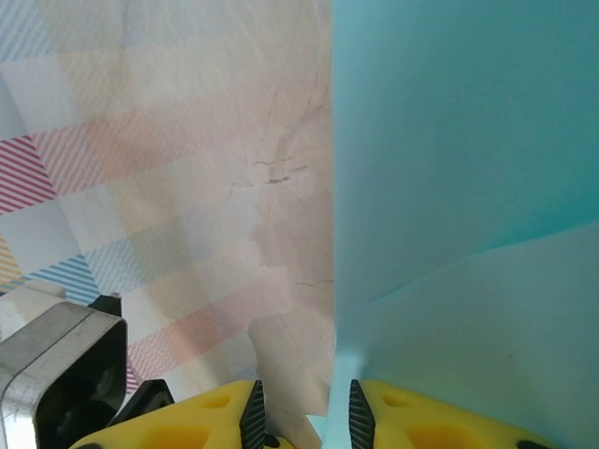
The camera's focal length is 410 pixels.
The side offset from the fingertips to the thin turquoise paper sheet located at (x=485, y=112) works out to 2 centimetres right.
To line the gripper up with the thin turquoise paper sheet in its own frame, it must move 7 centimetres up.
